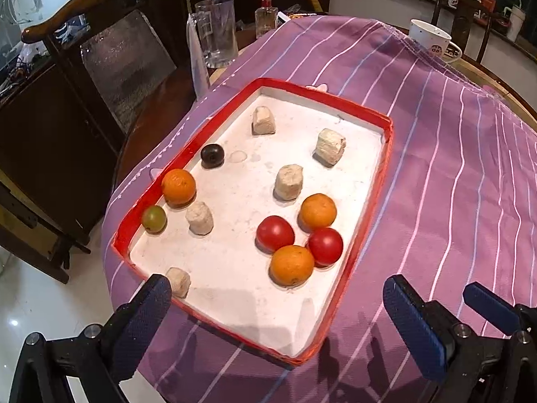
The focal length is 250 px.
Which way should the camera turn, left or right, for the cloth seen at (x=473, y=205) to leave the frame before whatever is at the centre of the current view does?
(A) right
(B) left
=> B
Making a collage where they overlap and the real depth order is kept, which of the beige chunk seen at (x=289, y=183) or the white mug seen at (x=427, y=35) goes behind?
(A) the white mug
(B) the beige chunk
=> A
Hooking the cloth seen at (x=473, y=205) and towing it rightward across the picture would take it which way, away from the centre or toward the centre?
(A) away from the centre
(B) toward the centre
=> A
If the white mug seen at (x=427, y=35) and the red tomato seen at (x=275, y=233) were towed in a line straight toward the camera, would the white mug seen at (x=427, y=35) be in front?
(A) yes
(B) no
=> B
